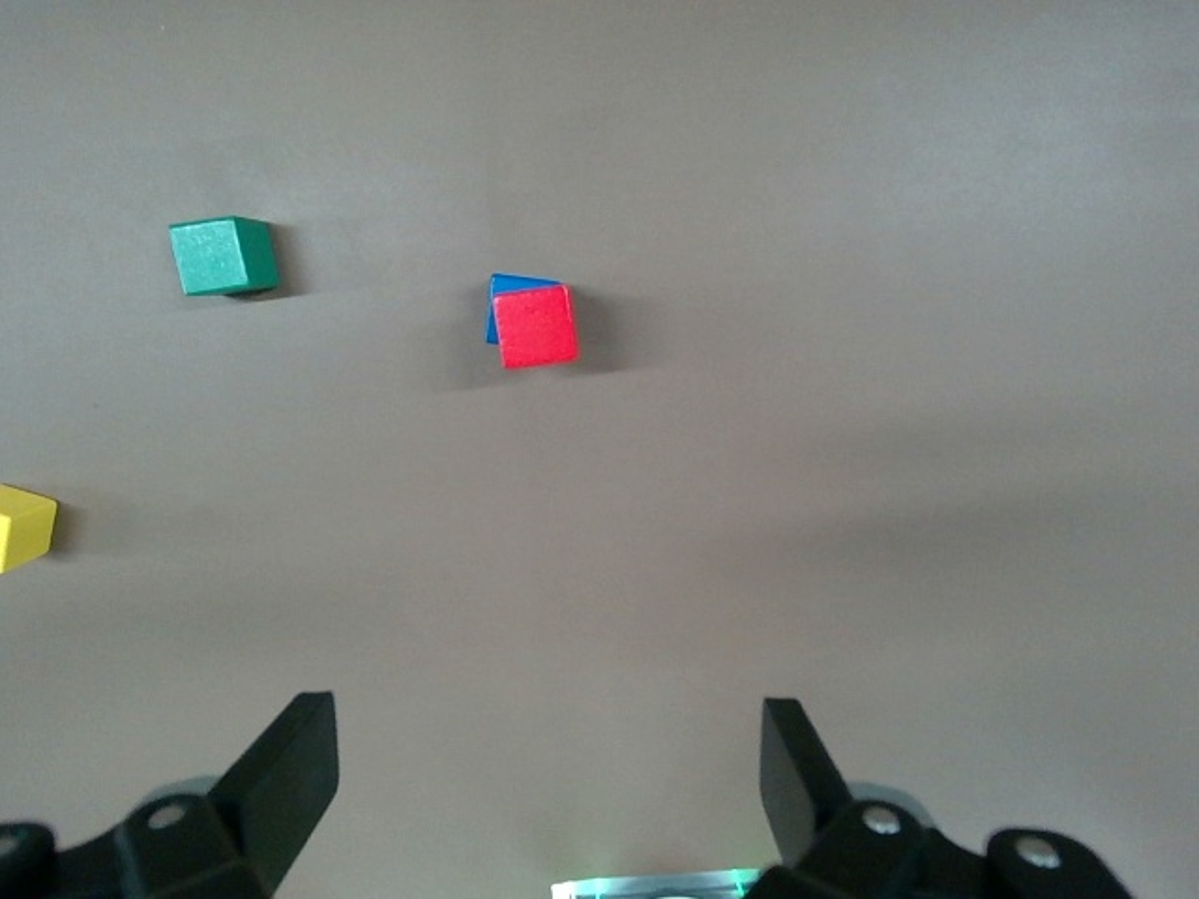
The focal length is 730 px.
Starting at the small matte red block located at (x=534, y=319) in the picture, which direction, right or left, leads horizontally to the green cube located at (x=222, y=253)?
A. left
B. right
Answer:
A.
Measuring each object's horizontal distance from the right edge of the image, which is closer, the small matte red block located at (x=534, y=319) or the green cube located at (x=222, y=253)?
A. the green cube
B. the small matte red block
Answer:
B.
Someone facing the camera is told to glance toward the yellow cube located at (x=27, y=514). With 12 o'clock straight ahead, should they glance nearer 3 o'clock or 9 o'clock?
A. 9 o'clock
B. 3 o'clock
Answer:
B.
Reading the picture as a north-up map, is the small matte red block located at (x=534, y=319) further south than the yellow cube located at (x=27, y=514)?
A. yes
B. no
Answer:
B.
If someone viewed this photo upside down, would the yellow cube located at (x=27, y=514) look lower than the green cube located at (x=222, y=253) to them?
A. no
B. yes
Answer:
A.
